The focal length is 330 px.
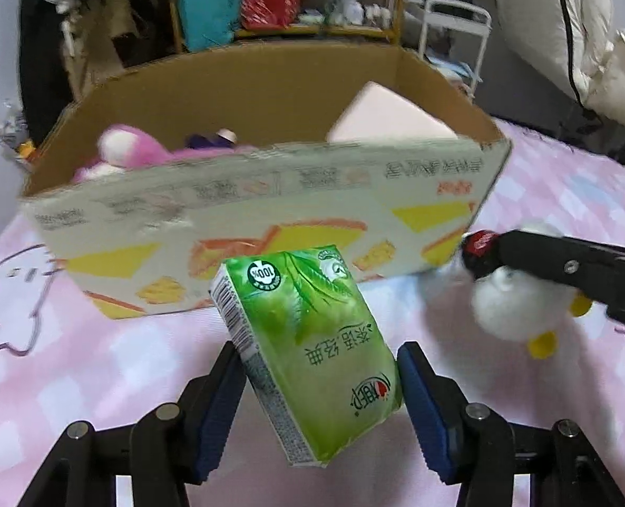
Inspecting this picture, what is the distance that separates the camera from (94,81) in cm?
73.8

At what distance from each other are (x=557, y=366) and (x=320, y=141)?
0.27 m

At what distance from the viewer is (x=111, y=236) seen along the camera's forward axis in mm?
129

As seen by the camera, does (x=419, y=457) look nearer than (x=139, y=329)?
Yes

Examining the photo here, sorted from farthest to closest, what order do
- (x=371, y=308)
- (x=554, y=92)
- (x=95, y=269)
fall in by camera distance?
(x=554, y=92), (x=371, y=308), (x=95, y=269)

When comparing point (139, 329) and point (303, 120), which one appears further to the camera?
point (303, 120)

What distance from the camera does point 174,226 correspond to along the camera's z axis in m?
0.14

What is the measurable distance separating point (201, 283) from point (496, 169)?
0.575 feet

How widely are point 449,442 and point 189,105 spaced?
261 mm

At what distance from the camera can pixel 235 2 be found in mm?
719

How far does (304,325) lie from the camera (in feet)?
0.34

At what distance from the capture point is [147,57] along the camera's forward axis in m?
0.86

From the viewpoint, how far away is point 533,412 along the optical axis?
0.15 metres

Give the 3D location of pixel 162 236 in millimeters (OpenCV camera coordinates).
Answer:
(-69, -8, 138)

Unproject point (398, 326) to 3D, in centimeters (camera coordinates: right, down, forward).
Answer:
(5.3, 4.5, 19.3)

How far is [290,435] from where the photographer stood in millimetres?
90

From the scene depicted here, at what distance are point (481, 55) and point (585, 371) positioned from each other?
2.851 feet
